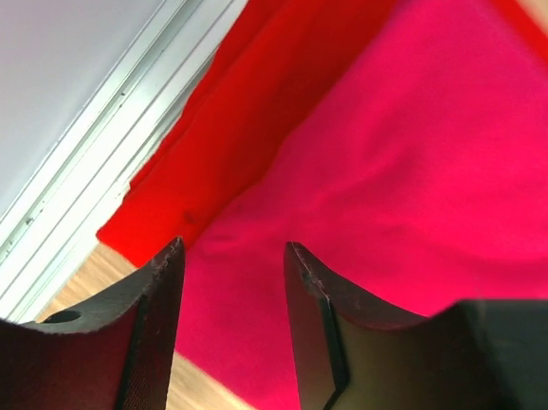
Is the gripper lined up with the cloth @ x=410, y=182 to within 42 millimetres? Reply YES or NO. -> NO
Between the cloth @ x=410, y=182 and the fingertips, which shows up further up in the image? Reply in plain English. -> The cloth @ x=410, y=182 is further up in the image.
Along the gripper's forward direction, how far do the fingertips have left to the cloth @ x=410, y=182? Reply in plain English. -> The fingertips would come level with the cloth @ x=410, y=182 after a forward move of 3.6 centimetres.
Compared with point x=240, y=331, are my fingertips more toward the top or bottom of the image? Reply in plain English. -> The fingertips are nearer the top of the image than point x=240, y=331.
